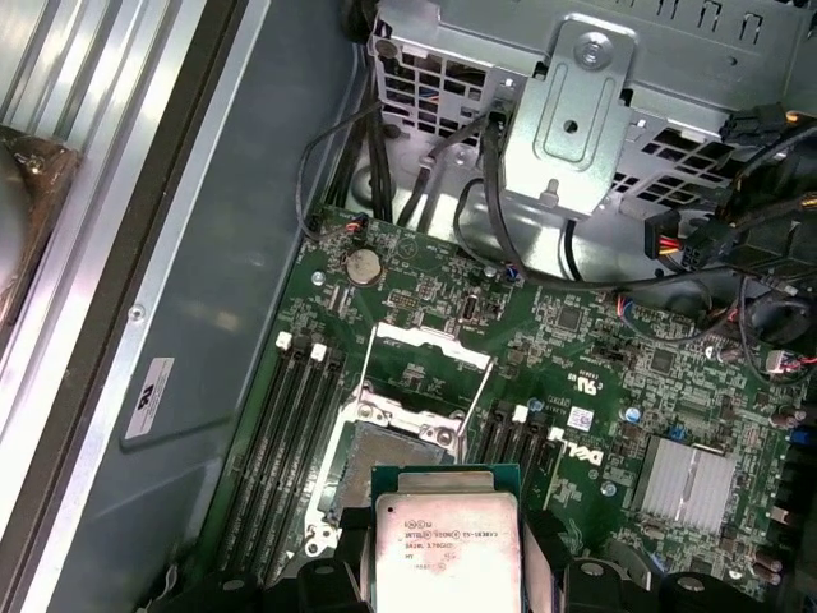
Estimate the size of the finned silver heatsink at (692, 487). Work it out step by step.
Actual size ≈ 4.6 cm
Endpoints: (642, 473), (728, 497)
Size in pixels = √((728 − 642)² + (497 − 473)²) = 89 px
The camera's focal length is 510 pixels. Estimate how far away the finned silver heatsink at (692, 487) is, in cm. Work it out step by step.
Depth = focal length × actual size / size in pixels = 510 × 4.6 / 89 = 26.4 cm
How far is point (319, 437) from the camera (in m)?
0.287
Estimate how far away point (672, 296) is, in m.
0.304
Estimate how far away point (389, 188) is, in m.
0.312
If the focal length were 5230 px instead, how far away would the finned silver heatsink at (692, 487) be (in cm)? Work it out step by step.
Depth = focal length × actual size / size in pixels = 5230 × 4.6 / 89 = 270.3 cm
